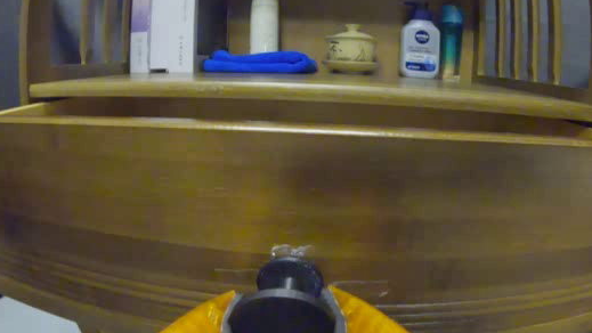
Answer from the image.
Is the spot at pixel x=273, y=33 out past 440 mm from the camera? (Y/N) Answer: Y
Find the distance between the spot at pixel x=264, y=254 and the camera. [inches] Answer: 5.8
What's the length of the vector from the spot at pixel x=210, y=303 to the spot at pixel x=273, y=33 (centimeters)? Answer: 55.6
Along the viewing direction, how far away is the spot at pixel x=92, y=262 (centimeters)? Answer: 15.7
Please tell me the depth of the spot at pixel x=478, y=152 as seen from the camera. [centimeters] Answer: 13.1
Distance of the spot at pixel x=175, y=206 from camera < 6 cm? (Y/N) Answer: N
